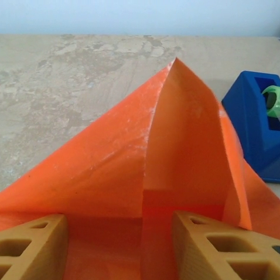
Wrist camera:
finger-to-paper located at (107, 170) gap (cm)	3
